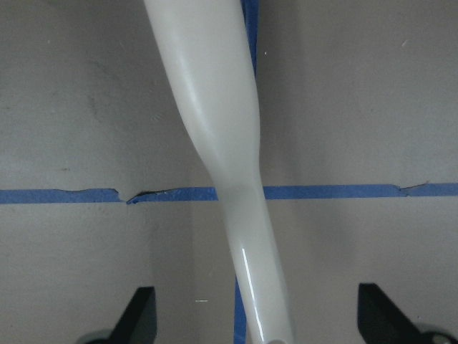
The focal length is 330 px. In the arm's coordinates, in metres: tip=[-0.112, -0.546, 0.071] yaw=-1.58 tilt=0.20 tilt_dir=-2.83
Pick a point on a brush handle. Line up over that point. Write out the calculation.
Brush handle: at (199, 34)
Where the gripper would land: (255, 292)
Error right in the image ≈ -0.021 m
Error up in the image ≈ 0.118 m
Image right, in the arm's axes = (cos(yaw), sin(yaw)) = (cos(-1.58), sin(-1.58)) = (-0.009, -1.000)
Image up, in the arm's axes = (-sin(yaw), cos(yaw)) = (1.000, -0.009)
Move = error right × image right + error up × image up = -0.021 × (-0.009, -1.000) + 0.118 × (1.000, -0.009) = (0.118, 0.020) m
New position = tip + move = (-0.112, -0.546) + (0.118, 0.020) = (0.006, -0.526) m
Distance to move = √(0.118² + 0.020²) = 0.120 m
Lined up already (within 0.02 m)? 0.120 ≥ 0.02, so no
